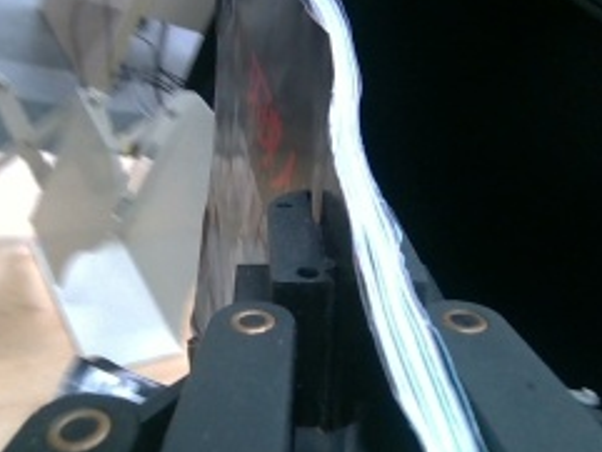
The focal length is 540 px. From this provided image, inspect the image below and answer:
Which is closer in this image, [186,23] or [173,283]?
[173,283]

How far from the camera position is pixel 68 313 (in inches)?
16.55

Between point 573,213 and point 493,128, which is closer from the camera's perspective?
point 573,213

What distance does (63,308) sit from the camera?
42.2 centimetres

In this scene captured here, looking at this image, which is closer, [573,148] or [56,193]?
[56,193]

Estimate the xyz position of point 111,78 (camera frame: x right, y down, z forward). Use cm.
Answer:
(-66.6, -51.7, 184.3)

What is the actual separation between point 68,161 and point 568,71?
1.002m

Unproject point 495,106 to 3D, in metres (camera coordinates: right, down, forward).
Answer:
(0.420, -0.260, 1.188)

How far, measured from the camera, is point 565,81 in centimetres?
107.4

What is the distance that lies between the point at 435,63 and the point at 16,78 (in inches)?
49.71

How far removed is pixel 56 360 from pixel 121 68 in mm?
1799

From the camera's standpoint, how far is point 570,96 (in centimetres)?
106.7

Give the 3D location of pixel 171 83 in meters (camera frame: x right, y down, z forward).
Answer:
(-0.519, -0.569, 2.115)

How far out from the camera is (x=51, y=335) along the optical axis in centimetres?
40.0

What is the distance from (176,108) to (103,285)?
16.5cm

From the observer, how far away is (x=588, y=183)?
1.049 metres

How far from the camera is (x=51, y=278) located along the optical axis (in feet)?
1.429

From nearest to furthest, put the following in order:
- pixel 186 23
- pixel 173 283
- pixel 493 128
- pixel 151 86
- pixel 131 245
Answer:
pixel 173 283 < pixel 131 245 < pixel 493 128 < pixel 186 23 < pixel 151 86

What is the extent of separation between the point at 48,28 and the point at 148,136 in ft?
5.972

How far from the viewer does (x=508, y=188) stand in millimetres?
1170

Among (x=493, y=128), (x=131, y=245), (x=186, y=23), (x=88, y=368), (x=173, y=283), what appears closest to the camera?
(x=88, y=368)

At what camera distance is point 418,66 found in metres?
1.355

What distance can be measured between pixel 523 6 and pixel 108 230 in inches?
42.41
